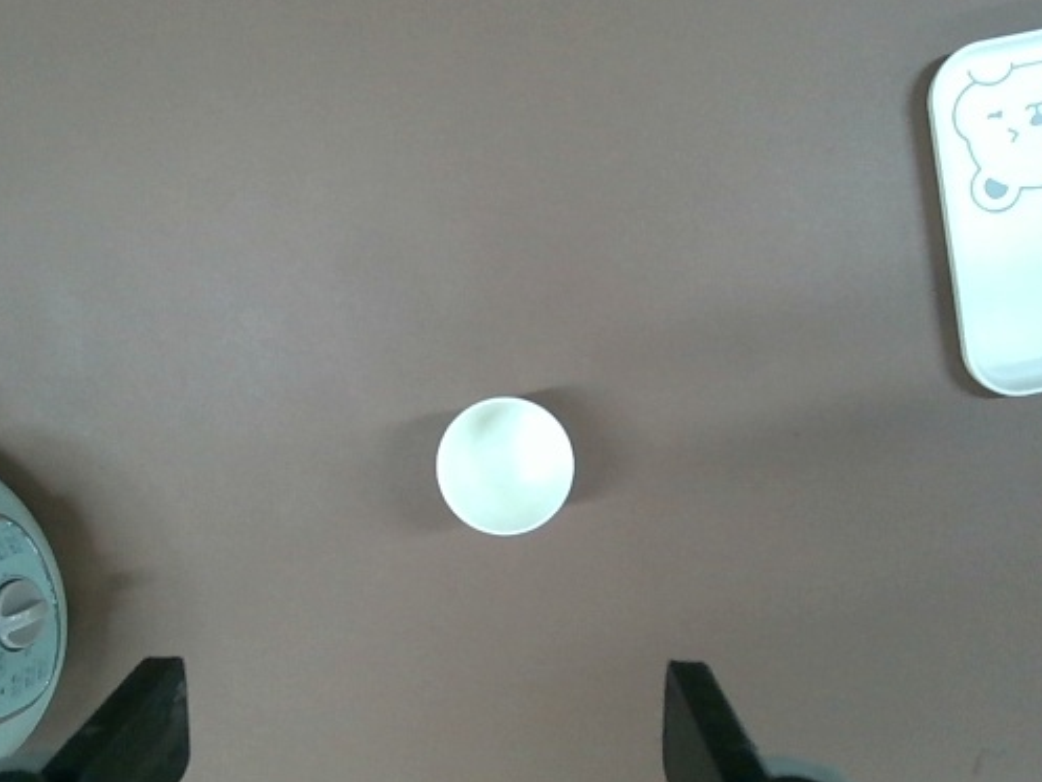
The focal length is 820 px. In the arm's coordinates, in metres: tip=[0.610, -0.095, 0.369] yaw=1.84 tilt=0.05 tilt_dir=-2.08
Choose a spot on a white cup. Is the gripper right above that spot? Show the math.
White cup: at (504, 451)
Where the gripper would land: (480, 469)
Offset right in the picture ≈ 0.015 m
Offset up in the picture ≈ 0.009 m
Picture right, in the arm's axes = (cos(yaw), sin(yaw)) = (cos(1.84), sin(1.84)) = (-0.266, 0.964)
Picture up, in the arm's axes = (-sin(yaw), cos(yaw)) = (-0.964, -0.266)
Move = offset right × picture right + offset up × picture up = 0.015 × (-0.266, 0.964) + 0.009 × (-0.964, -0.266) = (-0.013, 0.012) m
New position = tip + move = (0.610, -0.095) + (-0.013, 0.012) = (0.597, -0.083) m
Distance to move = √((-0.013)² + 0.012²) = 0.018 m
Lined up (within 0.02 m)? 0.018 < 0.02, so yes
